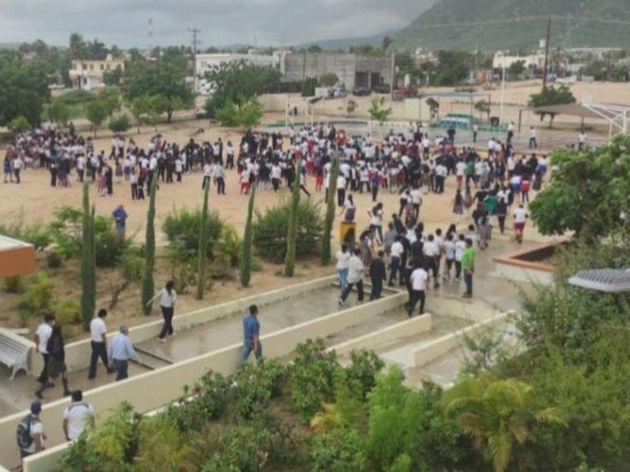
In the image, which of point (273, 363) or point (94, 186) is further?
point (94, 186)

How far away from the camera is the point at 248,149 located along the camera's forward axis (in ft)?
108

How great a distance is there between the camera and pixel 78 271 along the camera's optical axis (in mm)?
16502

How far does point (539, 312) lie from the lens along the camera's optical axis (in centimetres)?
1028

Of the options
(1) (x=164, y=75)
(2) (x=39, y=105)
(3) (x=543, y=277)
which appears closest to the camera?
(3) (x=543, y=277)

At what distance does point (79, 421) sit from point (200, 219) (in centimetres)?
814

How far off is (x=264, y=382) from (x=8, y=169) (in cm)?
2111

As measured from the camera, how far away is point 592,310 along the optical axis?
10137mm

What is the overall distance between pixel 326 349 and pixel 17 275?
5336 millimetres

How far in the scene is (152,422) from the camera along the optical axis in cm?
893

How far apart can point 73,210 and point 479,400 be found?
1124cm

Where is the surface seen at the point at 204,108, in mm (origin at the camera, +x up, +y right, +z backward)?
(8985, -7790, -56487)

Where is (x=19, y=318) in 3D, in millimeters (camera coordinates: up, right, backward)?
(-1394, -5016, -13676)

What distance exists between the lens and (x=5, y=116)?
40345 millimetres

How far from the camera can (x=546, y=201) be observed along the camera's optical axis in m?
15.8

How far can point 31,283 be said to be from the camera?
15132 mm

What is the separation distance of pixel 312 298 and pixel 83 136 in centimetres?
3100

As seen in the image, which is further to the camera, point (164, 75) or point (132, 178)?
point (164, 75)

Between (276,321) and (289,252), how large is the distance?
2560 mm

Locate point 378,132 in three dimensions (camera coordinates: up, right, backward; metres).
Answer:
(5.79, 3.53, -44.78)

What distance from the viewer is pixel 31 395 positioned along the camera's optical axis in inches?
442

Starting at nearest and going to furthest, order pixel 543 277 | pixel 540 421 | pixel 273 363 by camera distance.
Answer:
pixel 540 421, pixel 273 363, pixel 543 277
